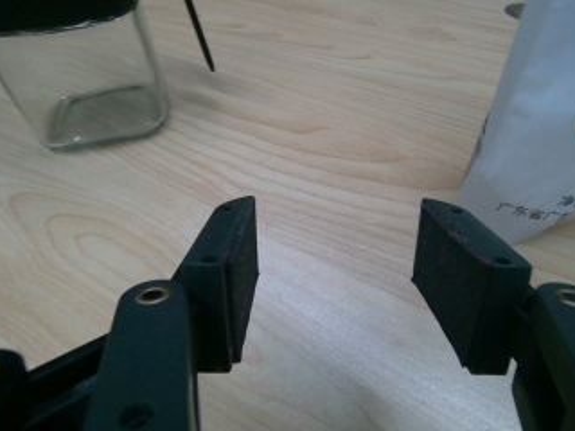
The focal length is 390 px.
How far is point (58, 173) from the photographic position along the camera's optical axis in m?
0.210

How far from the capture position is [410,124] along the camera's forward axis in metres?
0.226

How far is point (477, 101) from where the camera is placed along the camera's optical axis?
24.0 cm

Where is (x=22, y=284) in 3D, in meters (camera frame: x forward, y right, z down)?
(0.163, -0.107, 0.028)

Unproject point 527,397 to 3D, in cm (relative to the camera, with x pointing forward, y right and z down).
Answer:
(6.6, 4.2, 3.2)

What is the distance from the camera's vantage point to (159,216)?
0.185 metres

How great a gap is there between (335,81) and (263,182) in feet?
0.352

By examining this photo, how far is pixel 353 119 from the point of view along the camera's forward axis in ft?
0.763

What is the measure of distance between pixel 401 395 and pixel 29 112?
19.8cm

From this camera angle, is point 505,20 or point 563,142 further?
point 505,20

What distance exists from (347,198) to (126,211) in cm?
10.6

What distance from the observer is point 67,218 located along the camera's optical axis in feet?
0.614

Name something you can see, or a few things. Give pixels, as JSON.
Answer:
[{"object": "jar", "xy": [81, 81]}]

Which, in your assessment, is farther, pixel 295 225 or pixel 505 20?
pixel 505 20

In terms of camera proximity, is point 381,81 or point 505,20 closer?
point 381,81

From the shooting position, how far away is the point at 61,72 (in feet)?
0.577

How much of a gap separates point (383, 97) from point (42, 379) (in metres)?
0.234

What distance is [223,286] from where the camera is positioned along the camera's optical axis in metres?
0.071
